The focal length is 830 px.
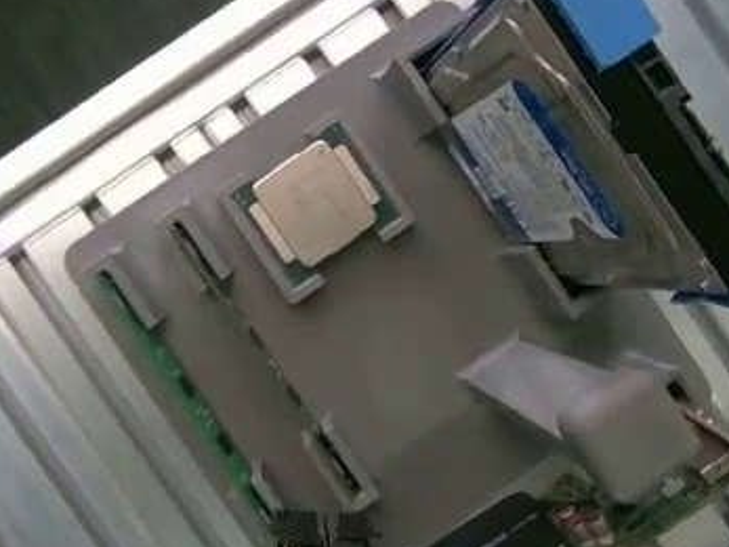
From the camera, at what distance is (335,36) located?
0.37 metres

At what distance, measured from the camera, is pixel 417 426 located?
369 millimetres

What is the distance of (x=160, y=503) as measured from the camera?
36.4 centimetres

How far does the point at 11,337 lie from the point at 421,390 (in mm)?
183

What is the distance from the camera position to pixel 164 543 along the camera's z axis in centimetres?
36.5

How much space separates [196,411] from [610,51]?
0.21 meters

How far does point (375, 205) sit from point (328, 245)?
26 millimetres

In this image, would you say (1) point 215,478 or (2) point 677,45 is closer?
(1) point 215,478

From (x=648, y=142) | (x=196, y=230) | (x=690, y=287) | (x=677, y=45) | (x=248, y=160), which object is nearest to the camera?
(x=648, y=142)

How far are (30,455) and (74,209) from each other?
0.362 ft

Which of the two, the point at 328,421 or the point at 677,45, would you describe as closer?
the point at 328,421

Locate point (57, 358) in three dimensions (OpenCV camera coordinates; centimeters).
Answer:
(-13.6, 3.8, 35.7)

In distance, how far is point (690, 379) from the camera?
38.6 cm

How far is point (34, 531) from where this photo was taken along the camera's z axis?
14.08 inches

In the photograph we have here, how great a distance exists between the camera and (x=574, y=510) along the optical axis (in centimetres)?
32.7

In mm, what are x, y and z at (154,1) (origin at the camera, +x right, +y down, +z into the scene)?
(-305, -396, 1161)

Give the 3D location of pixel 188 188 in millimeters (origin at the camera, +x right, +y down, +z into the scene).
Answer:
(-77, -37, 355)

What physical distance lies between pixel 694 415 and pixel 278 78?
218 millimetres

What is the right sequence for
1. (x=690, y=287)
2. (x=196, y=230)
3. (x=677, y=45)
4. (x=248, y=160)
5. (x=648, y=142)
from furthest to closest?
1. (x=677, y=45)
2. (x=248, y=160)
3. (x=196, y=230)
4. (x=690, y=287)
5. (x=648, y=142)

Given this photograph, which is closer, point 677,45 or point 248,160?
point 248,160

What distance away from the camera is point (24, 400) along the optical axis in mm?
356

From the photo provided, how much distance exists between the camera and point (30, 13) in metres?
1.14

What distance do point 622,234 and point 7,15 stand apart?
3.661 ft
